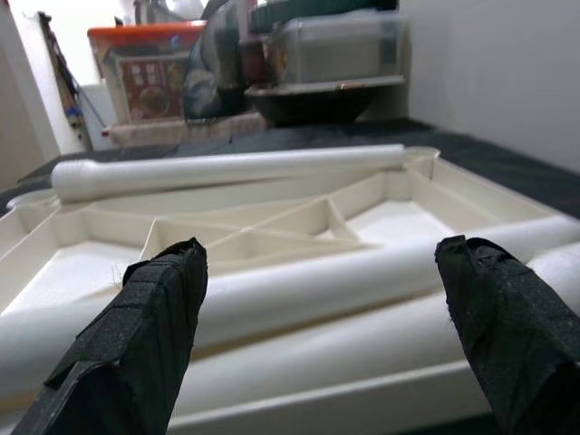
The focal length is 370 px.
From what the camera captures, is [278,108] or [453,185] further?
[278,108]

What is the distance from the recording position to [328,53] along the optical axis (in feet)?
2.693

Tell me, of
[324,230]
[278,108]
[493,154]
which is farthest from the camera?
[278,108]

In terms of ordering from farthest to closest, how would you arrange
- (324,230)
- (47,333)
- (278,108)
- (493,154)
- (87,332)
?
(278,108), (493,154), (324,230), (47,333), (87,332)

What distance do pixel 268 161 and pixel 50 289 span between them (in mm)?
243

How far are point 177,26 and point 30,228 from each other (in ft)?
2.955

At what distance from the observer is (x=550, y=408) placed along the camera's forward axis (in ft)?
0.207

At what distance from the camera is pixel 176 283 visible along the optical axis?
3.25 inches

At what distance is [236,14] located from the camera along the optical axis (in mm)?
1144

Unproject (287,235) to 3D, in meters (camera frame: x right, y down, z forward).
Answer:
(-0.001, 0.017, 0.298)

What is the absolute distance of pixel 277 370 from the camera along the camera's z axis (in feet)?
0.499

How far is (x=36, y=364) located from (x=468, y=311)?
154 millimetres

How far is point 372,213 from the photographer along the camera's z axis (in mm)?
383

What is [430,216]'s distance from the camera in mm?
368

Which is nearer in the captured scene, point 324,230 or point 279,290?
point 279,290

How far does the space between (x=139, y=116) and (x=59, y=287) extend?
3.230ft

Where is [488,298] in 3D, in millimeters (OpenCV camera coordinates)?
(43, 18, 78)

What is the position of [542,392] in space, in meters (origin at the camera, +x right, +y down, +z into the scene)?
(0.044, 0.031, 0.063)

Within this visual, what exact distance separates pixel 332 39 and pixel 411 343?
0.792 metres

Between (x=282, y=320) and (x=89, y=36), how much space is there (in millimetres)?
1231

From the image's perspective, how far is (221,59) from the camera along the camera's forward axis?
3.789 ft

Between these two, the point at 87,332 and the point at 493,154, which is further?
the point at 493,154

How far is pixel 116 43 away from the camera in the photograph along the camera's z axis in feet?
3.546
